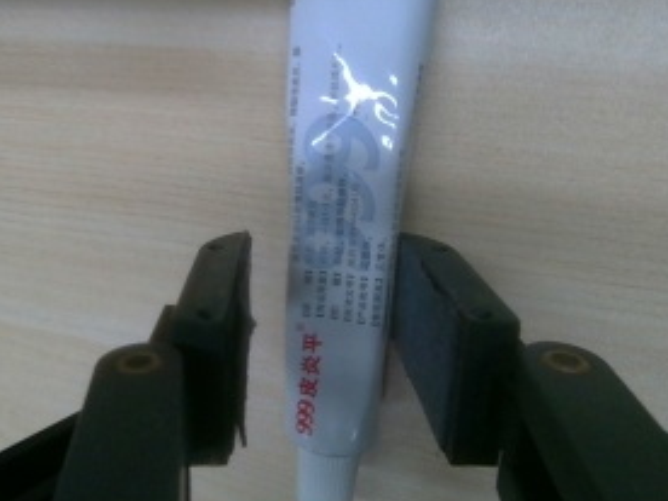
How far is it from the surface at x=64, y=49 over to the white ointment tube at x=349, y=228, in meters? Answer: 0.088 m
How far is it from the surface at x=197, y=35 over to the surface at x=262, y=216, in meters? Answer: 0.045 m
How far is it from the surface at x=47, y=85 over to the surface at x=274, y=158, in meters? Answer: 0.065 m
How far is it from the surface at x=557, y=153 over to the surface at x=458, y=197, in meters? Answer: 0.021 m
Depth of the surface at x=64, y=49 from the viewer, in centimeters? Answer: 12.6 cm
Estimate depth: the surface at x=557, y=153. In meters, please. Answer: 0.113 m
